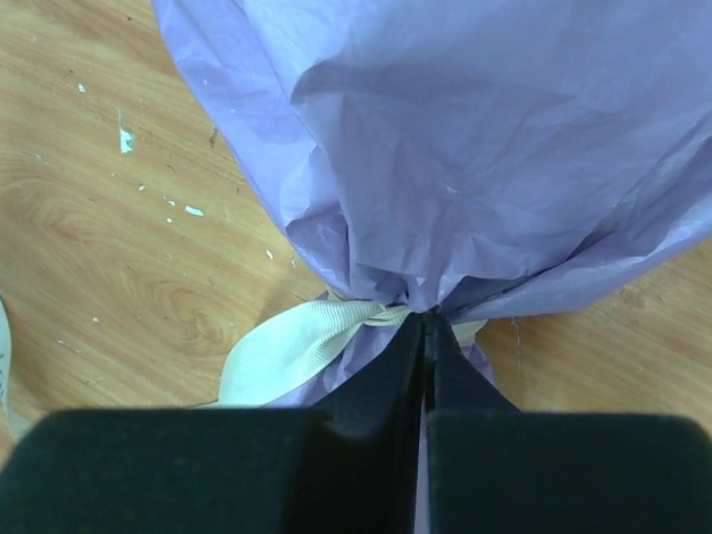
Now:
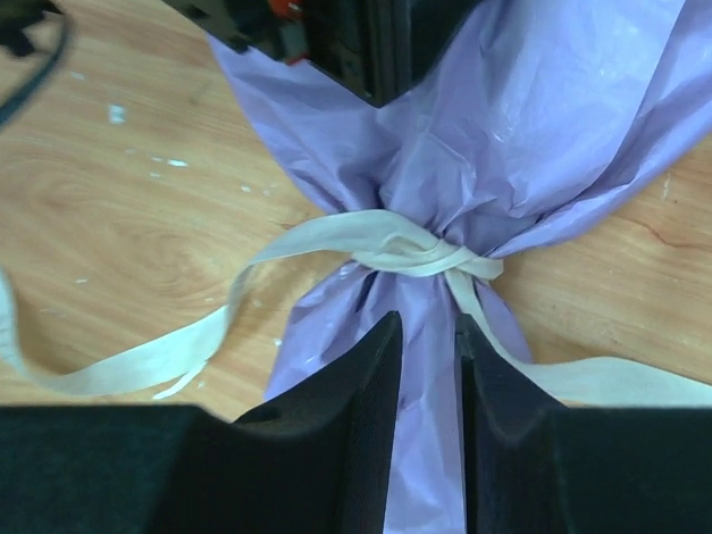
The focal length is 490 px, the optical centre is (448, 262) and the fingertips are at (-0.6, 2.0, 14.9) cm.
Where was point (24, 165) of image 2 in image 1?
[30, 184]
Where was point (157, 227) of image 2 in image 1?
[172, 279]
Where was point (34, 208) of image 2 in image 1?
[42, 233]
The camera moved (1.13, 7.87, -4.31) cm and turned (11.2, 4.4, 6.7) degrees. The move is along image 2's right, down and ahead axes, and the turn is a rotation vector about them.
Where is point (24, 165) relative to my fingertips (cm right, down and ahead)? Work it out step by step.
Match in image 1: (30, 184)
Lens distortion: small
With the camera's turn undone = (30, 184) rotated by (-11.2, -4.4, -6.7) degrees = (-40, 333)
Shift in y = 333 - 165 = 168 px
Pixels from centre = 333 - 262 = 71 px
Depth = (focal length * move down - pixels from centre * move ahead) / shift = (490 * 7.87 - 71 * (-4.31)) / 168 = (3856.3 - (-306.01)) / 168 = 4162.31 / 168 = 24.8 cm
Right of the camera: about -21.8 cm
Down from the camera: about -5.0 cm
Offset = (right, down, depth) - fingertips = (-21.8, -5.0, 24.8) - (-0.6, 2.0, 14.9) = (-21.2, -7.0, 9.9) cm
Between the fingers? no
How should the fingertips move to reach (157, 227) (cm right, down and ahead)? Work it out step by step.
Match in image 1: (172, 279)
Lens distortion: small
With the camera's turn undone = (172, 279) rotated by (-11.2, -4.4, -6.7) degrees = (120, 418)
Shift in y = 418 - 227 = 191 px
Pixels from centre = 418 - 262 = 156 px
Depth = (focal length * move down - pixels from centre * move ahead) / shift = (490 * 7.87 - 156 * (-4.31)) / 191 = (3856.3 - (-672.36)) / 191 = 4528.66 / 191 = 23.7 cm
Right of the camera = (x - centre x) * depth / focal length = (157 - 448) * 23.7 / 490 = -14.1 cm
Down from the camera = (y - centre y) * depth / focal length = (227 - 262) * 23.7 / 490 = -1.7 cm
Offset = (right, down, depth) - fingertips = (-14.1, -1.7, 23.7) - (-0.6, 2.0, 14.9) = (-13.5, -3.7, 8.8) cm
Between the fingers? no
